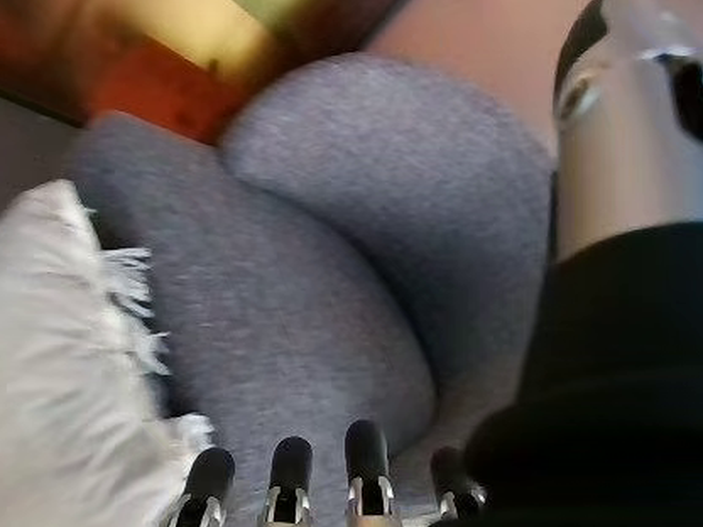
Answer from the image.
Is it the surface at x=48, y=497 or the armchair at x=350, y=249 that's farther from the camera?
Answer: armchair at x=350, y=249
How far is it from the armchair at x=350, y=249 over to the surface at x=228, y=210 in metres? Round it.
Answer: 0.32
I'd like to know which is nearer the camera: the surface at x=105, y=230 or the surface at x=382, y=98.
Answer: surface at x=105, y=230
